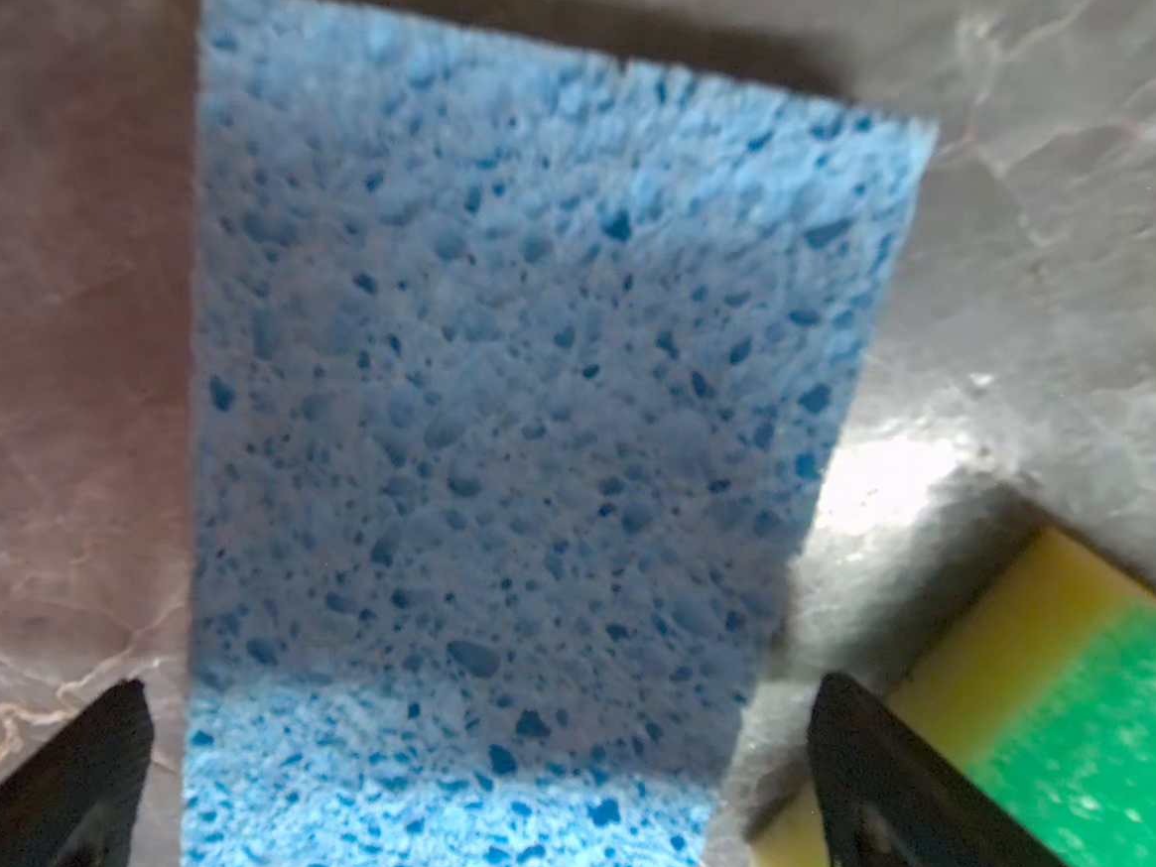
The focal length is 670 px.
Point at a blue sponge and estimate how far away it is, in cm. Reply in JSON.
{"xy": [549, 262], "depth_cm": 7.2}
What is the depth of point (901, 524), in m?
0.095
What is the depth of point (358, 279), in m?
0.073
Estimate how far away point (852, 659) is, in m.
0.101
